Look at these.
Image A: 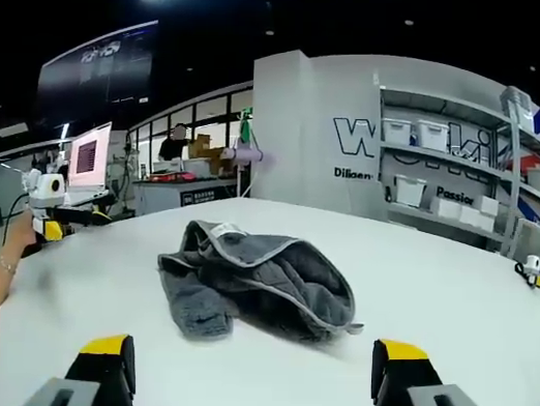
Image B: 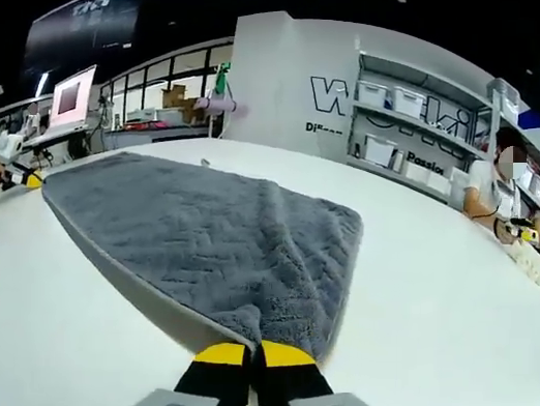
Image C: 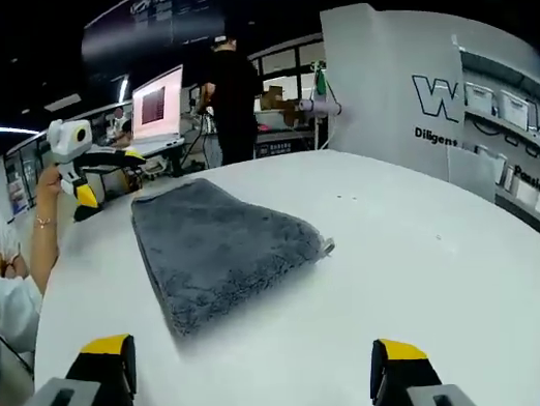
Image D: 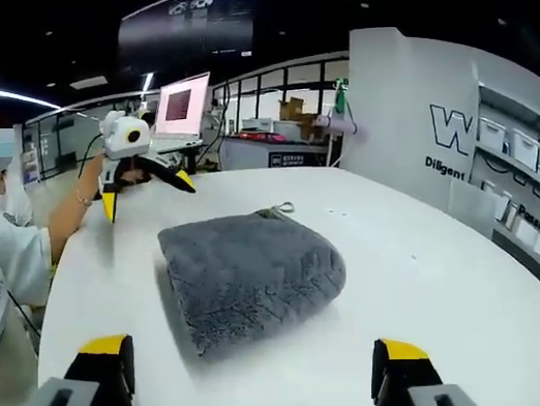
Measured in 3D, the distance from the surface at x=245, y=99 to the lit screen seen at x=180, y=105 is 520.0 cm.
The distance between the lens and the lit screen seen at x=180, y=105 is 70.6 cm.
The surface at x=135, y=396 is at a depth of 10.0 cm.
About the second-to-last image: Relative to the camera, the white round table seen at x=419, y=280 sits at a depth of 21.7 cm.
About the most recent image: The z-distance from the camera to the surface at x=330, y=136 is 241.5 cm.
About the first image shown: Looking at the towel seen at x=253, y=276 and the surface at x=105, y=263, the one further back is the surface at x=105, y=263.
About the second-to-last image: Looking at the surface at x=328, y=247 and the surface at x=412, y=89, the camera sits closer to the surface at x=328, y=247.
